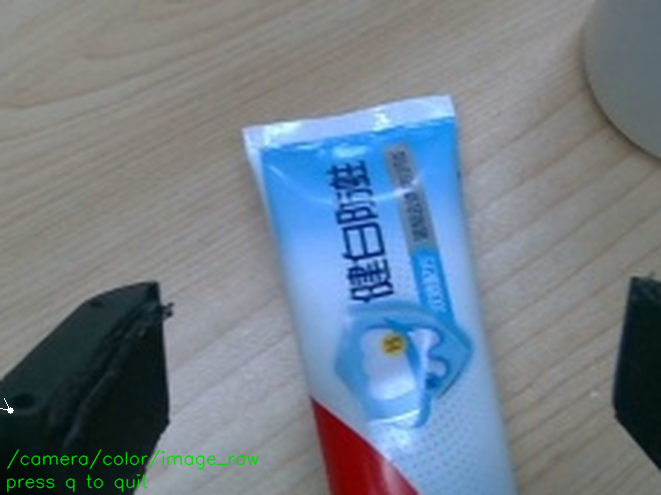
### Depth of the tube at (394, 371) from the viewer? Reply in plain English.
Seen from the camera, the tube at (394, 371) lies at a depth of 14.2 cm.

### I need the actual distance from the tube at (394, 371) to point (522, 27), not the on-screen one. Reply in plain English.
The straight-line distance between the tube at (394, 371) and point (522, 27) is 11.2 cm.

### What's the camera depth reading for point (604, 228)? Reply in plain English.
From the viewpoint of this photo, point (604, 228) is 17.1 cm away.

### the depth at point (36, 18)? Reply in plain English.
The distance between the camera and point (36, 18) comes out to 21.0 cm.

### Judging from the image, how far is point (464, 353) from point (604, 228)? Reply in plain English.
Measured in 3D, the distance from point (464, 353) to point (604, 228) is 5.8 cm.

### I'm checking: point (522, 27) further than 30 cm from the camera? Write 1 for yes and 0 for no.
0

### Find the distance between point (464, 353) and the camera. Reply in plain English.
The camera depth at point (464, 353) is 14.5 cm.

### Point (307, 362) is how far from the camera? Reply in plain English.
The estimated depth of point (307, 362) from the camera is 14.9 cm.

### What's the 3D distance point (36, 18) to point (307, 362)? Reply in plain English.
The segment joining point (36, 18) and point (307, 362) has a length of 15.0 cm.

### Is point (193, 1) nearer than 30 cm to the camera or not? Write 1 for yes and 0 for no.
1

